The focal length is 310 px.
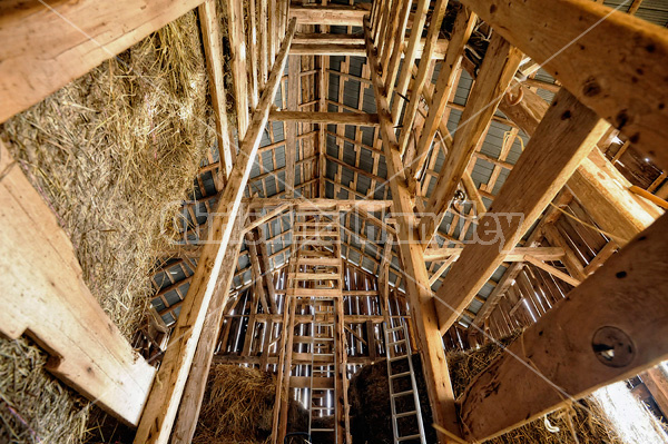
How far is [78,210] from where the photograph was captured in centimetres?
117

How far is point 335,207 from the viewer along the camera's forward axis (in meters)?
6.90

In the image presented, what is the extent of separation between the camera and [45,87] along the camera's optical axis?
0.83 metres

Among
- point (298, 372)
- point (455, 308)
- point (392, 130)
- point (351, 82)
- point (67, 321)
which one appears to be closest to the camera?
point (67, 321)

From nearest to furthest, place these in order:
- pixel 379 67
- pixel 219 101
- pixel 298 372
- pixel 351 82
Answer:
pixel 219 101
pixel 379 67
pixel 351 82
pixel 298 372

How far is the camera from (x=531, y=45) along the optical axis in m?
1.11

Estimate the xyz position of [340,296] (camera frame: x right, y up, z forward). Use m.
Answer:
(0.12, -1.45, 6.04)

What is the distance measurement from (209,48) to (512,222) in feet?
7.33

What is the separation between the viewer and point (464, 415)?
1.36m

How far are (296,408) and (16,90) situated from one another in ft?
22.7

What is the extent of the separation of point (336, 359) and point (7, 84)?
5.46 metres

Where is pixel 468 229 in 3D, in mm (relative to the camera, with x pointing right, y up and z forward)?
(3405, -198, 7906)

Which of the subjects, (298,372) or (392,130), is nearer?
(392,130)

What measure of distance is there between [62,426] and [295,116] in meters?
3.56

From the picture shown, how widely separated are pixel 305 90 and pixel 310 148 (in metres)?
1.80

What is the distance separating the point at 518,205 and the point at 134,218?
1.78 m

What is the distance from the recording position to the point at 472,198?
3.56m

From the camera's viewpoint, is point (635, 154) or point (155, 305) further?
point (155, 305)

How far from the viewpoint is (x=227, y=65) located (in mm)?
2947

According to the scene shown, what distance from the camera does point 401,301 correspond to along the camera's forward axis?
1202 cm

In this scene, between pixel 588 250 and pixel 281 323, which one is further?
pixel 281 323

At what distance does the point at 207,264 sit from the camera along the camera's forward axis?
202 cm

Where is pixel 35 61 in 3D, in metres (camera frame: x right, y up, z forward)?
(-0.77, 0.41, 0.80)
